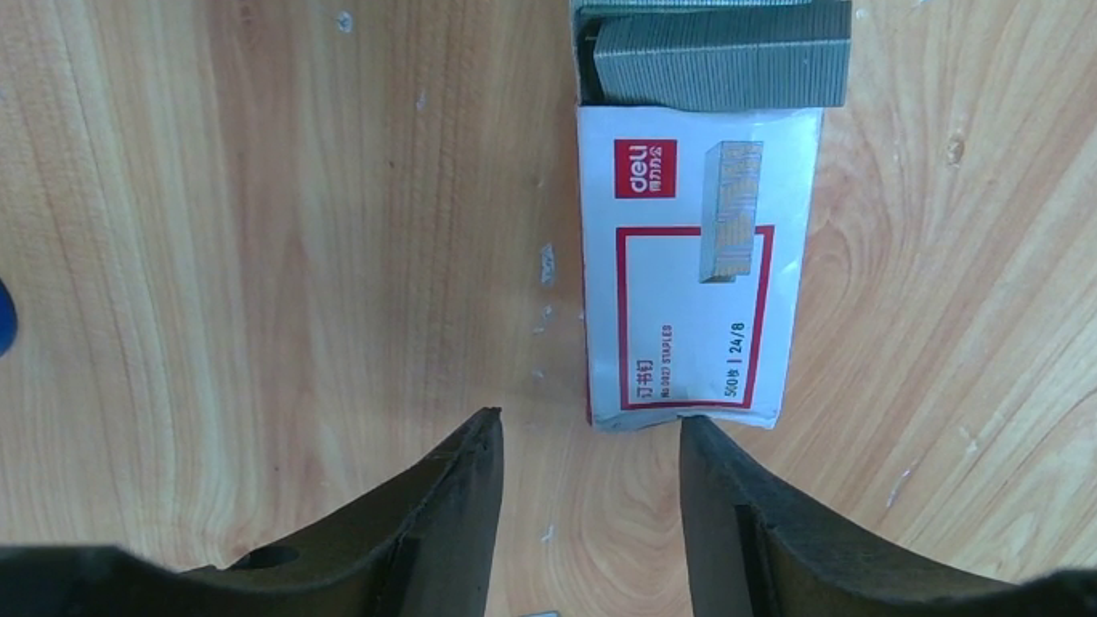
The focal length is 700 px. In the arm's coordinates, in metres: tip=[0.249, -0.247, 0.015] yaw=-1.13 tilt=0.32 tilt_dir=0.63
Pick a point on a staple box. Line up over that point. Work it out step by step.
Staple box: at (698, 279)
Where the gripper would land: (591, 408)
Offset right in the image ≈ 0.019 m
Offset up in the image ≈ 0.038 m
Image right, in the arm's axes = (cos(yaw), sin(yaw)) = (cos(-1.13), sin(-1.13)) = (0.427, -0.904)
Image up, in the arm's axes = (-sin(yaw), cos(yaw)) = (0.904, 0.427)
Move = offset right × image right + offset up × image up = 0.019 × (0.427, -0.904) + 0.038 × (0.904, 0.427) = (0.042, -0.001) m
Goal = tip + move = (0.249, -0.247) + (0.042, -0.001) = (0.291, -0.248) m
Length of the move = √(0.042² + (-0.001)²) = 0.042 m
Lined up already (within 0.02 m)? 0.042 ≥ 0.02, so no
